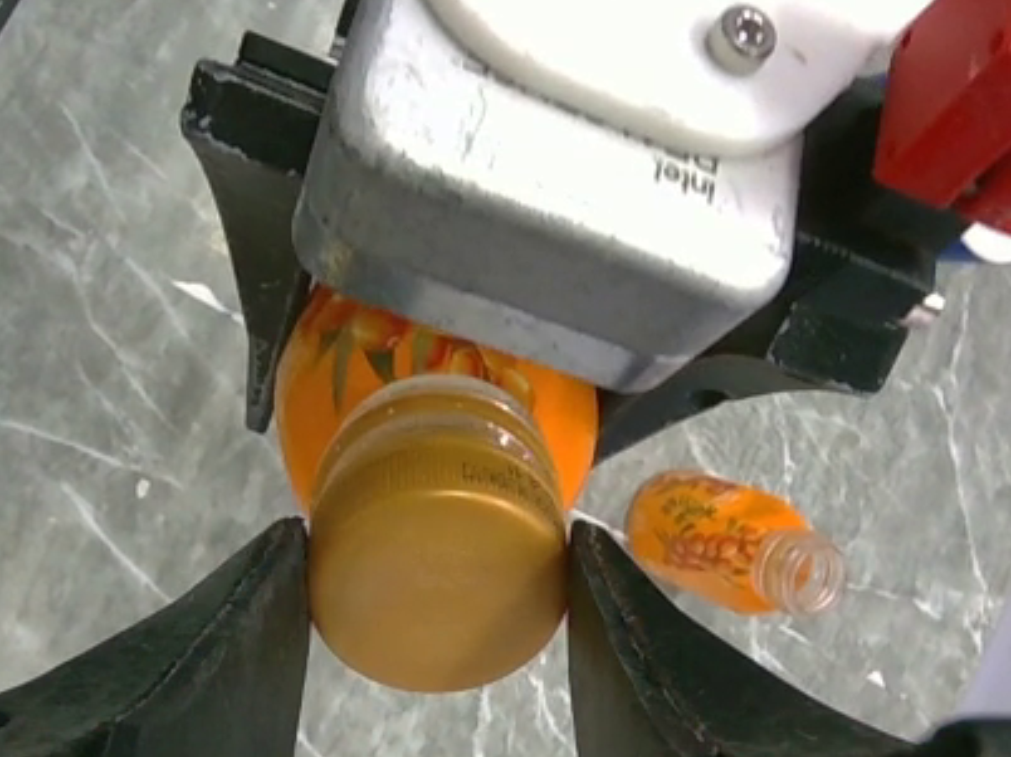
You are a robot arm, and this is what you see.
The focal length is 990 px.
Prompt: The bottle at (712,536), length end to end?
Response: I make the bottle at (712,536) about 0.116 metres.

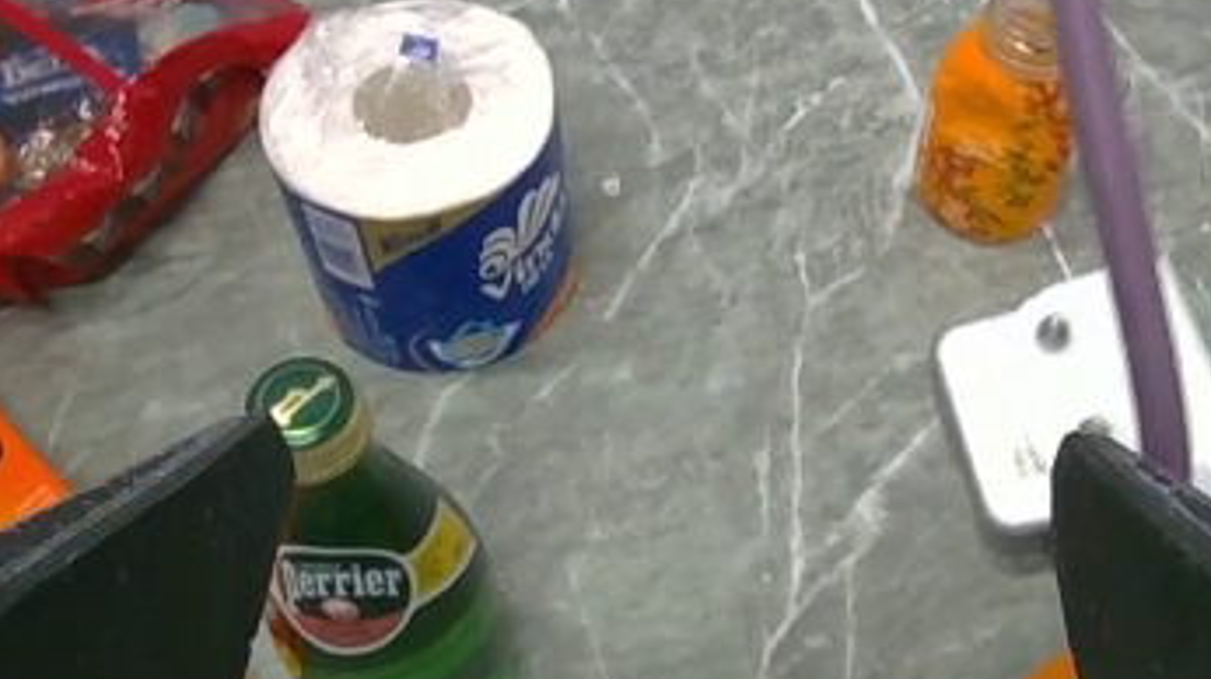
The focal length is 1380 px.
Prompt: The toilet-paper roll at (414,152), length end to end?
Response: I make the toilet-paper roll at (414,152) about 0.138 metres.

